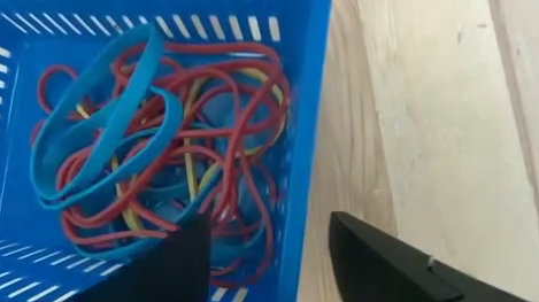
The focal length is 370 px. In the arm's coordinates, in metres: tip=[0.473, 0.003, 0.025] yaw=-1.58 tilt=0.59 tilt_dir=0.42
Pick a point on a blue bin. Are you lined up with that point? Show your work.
Blue bin: pixel (307, 126)
Where the gripper would land: (284, 229)
Gap right in the image ≈ 0.013 m
Gap up in the image ≈ 0.021 m
Image right, in the arm's axes = (cos(yaw), sin(yaw)) = (cos(-1.58), sin(-1.58)) = (-0.009, -1.000)
Image up, in the arm's axes = (-sin(yaw), cos(yaw)) = (1.000, -0.009)
Move = gap right × image right + gap up × image up = 0.013 × (-0.009, -1.000) + 0.021 × (1.000, -0.009) = (0.021, -0.013) m
Target = tip + move = (0.473, 0.003) + (0.021, -0.013) = (0.494, -0.010) m
Distance to move = √(0.021² + (-0.013)²) = 0.025 m
Lined up (within 0.02 m)? 0.025 ≥ 0.02, so no
